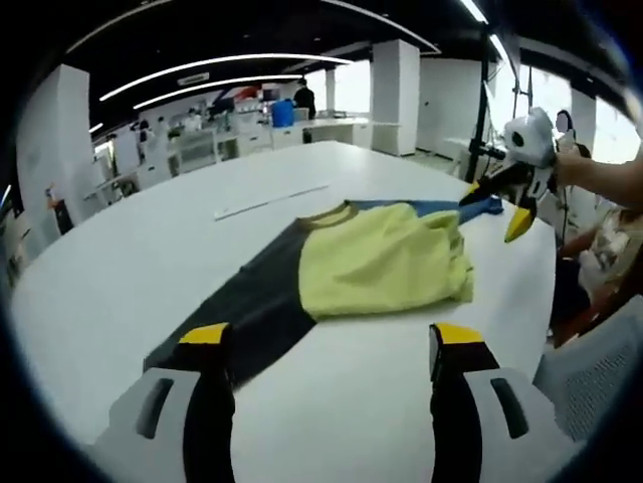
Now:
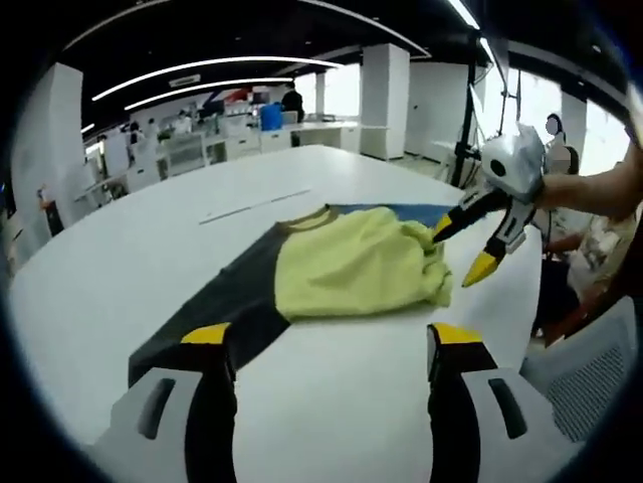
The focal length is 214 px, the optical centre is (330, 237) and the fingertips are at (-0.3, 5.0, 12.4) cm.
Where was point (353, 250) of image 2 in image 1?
[377, 245]
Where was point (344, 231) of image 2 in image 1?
[366, 227]
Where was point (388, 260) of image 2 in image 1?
[415, 254]
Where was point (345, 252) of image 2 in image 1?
[369, 247]
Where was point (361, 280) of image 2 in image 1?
[388, 276]
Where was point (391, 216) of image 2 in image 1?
[411, 212]
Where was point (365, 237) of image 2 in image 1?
[388, 233]
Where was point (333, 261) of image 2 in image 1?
[357, 257]
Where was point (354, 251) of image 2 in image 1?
[378, 247]
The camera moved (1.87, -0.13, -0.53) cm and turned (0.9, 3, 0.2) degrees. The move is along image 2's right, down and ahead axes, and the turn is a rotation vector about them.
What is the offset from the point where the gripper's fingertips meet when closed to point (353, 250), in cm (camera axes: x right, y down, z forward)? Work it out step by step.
In image 1: (377, 245)
Lens distortion: too large to triangulate
Depth by eye ≈ 30.7 cm
Right of the camera = (x − centre x) × depth ÷ focal length = (353 − 330) × 30.7 ÷ 214 = 3.3 cm
Down from the camera = (y − centre y) × depth ÷ focal length = (250 − 237) × 30.7 ÷ 214 = 1.9 cm
From the fingertips = (right, down, depth) − fingertips = (3.3, 1.9, 30.7) − (-0.3, 5.0, 12.4) = (3.6, -3.1, 18.3) cm
Would closing now pinch that exact spot? no
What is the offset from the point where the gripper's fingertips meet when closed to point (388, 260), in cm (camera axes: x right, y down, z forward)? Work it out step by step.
In image 1: (415, 254)
Lens distortion: too large to triangulate
Depth by eye ≈ 28.5 cm
Right of the camera ≈ 8.0 cm
Down from the camera ≈ 3.2 cm
From the fingertips = (right, down, depth) − fingertips = (8.0, 3.2, 28.5) − (-0.3, 5.0, 12.4) = (8.3, -1.8, 16.1) cm
Would closing now pinch that exact spot? no
